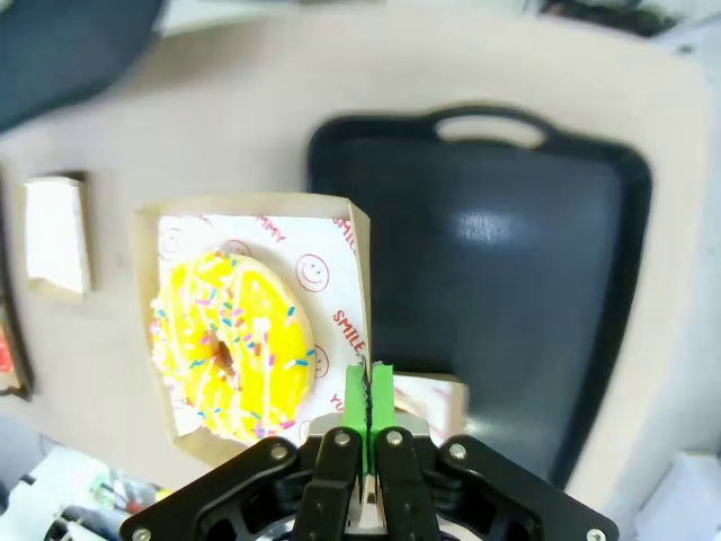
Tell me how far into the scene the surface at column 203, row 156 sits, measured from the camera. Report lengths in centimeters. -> That's 34.8 centimeters.
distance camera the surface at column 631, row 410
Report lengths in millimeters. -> I'd estimate 355 millimeters.
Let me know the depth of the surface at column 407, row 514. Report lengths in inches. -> Roughly 3.0 inches.
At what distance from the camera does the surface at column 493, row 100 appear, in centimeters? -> It's about 29.6 centimeters away.
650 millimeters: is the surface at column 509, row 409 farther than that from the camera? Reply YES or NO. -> NO
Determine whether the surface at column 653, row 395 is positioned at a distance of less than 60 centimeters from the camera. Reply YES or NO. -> YES
